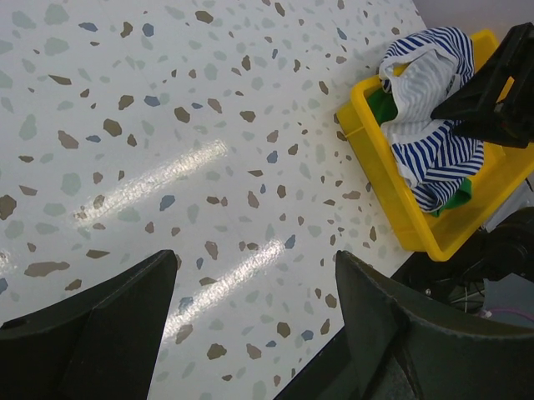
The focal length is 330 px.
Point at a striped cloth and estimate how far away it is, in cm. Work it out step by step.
Pixel: (435, 160)
Edges: (420, 32), (439, 207)
Apparent size = √((439 - 420)² + (207 - 32)²) = 176 px
Real size ≈ 24.4 cm
Distance = focal length · real size / apparent size = 330 · 24.4 / 176 = 45.7 cm
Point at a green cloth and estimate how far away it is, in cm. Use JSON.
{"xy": [380, 102], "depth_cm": 42.5}
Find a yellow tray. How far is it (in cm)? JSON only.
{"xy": [518, 160], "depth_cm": 57.0}
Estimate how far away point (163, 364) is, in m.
0.299
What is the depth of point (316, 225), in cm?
40.1
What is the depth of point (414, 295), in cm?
9.3
